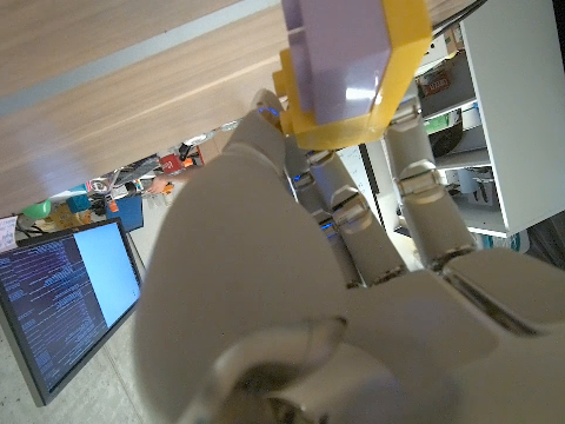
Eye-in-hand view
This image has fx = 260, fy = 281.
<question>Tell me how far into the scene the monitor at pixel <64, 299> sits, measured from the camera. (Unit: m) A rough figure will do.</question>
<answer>0.76 m</answer>
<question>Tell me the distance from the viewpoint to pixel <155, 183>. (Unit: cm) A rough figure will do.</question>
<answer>160 cm</answer>
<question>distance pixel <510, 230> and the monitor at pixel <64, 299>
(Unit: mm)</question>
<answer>1860 mm</answer>
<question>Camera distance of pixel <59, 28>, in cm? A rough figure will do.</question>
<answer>15 cm</answer>
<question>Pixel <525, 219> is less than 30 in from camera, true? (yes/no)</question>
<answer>no</answer>
